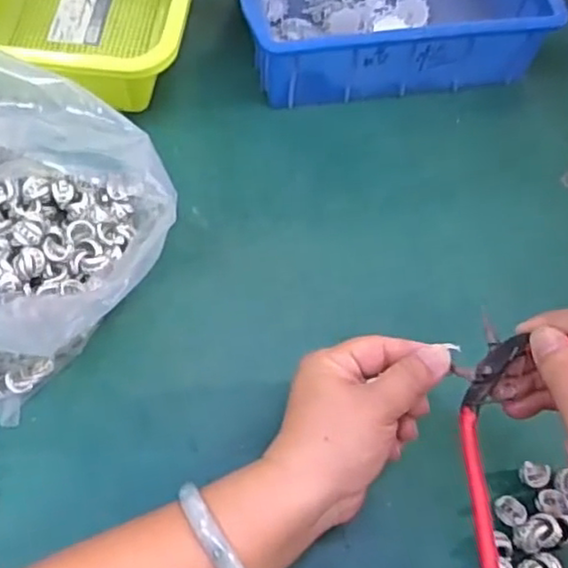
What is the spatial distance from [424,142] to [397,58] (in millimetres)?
68

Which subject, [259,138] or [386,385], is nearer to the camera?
[386,385]

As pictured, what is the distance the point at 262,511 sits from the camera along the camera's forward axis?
328mm

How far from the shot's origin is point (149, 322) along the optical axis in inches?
17.47

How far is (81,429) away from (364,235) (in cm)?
23.5

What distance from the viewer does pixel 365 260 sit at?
0.48 m

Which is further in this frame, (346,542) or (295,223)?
(295,223)

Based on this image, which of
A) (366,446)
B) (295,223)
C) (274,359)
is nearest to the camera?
(366,446)

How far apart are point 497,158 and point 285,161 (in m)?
0.17

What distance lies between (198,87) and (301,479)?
0.34m

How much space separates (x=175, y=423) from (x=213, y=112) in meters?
0.26

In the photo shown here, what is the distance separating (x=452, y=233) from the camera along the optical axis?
495mm

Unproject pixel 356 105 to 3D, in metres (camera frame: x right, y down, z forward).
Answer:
(0.058, -0.144, 0.543)

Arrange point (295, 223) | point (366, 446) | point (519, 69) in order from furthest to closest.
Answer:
point (519, 69) > point (295, 223) > point (366, 446)

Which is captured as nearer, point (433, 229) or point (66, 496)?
point (66, 496)

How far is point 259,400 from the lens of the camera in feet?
1.38

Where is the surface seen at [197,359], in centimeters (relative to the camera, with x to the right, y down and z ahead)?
(-5.6, 4.8, 43.3)

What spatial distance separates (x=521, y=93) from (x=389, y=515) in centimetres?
35.5

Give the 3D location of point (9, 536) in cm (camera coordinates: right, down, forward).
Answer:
(-15.3, 14.0, 37.5)

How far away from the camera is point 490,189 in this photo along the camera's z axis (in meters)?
0.52

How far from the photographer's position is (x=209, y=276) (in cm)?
46.6

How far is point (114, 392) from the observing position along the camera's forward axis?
41.8cm

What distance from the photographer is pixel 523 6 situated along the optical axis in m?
0.55
